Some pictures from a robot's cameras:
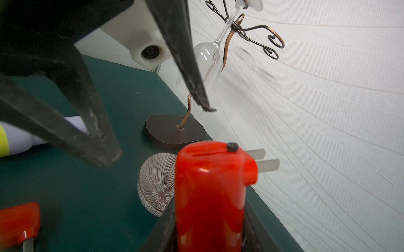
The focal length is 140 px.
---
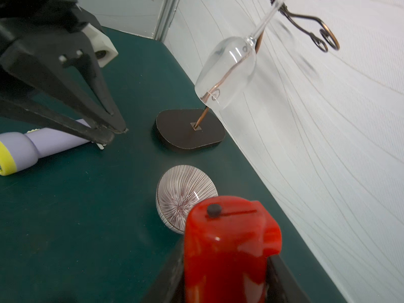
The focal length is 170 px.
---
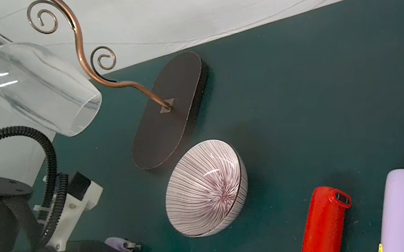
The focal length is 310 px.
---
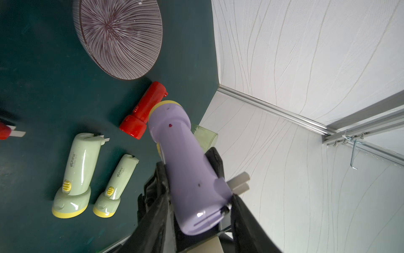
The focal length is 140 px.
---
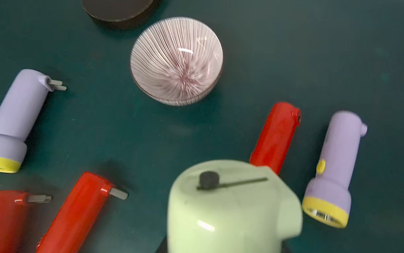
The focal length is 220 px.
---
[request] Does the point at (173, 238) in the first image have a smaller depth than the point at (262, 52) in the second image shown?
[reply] yes
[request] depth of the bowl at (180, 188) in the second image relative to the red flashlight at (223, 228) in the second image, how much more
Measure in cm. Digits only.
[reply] 25.9
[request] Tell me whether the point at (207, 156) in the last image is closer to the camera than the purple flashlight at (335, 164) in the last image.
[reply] no
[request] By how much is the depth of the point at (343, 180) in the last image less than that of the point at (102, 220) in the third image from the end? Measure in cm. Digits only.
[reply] 33.8
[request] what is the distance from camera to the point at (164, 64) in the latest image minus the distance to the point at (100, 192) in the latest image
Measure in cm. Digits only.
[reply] 5.7
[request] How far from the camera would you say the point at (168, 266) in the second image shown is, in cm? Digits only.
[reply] 7.7
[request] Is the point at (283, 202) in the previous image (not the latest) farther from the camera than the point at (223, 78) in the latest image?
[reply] yes
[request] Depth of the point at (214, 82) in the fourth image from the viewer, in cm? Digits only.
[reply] 68.9
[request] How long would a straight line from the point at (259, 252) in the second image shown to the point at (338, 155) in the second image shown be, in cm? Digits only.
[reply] 44.3
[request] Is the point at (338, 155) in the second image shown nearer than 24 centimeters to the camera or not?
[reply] no
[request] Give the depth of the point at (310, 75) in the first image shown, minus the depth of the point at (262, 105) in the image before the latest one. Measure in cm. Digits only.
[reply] -36.0
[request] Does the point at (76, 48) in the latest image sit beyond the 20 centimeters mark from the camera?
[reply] yes
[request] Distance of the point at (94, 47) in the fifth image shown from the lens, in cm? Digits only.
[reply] 36.1
